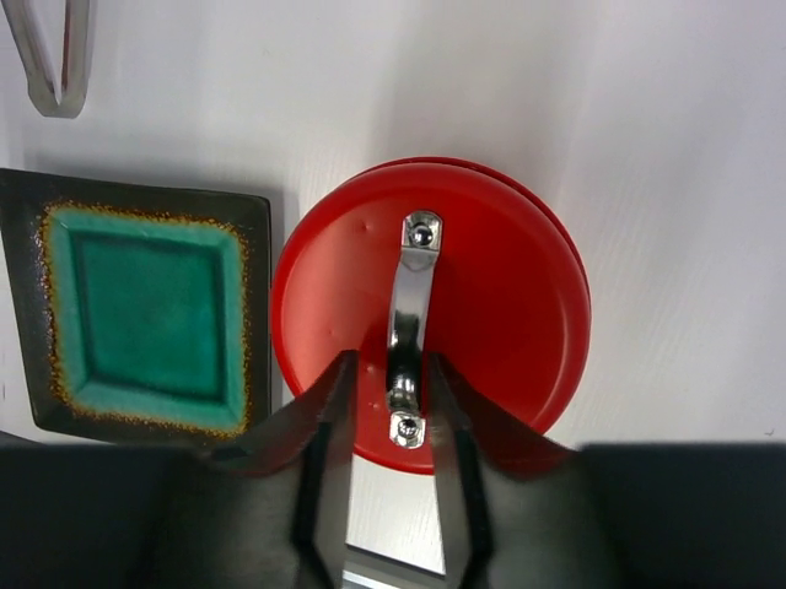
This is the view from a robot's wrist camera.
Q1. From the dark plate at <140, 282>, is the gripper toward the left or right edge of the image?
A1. Right

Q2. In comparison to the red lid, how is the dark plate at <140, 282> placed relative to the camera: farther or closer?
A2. Farther

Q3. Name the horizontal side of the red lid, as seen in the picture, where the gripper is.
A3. Left

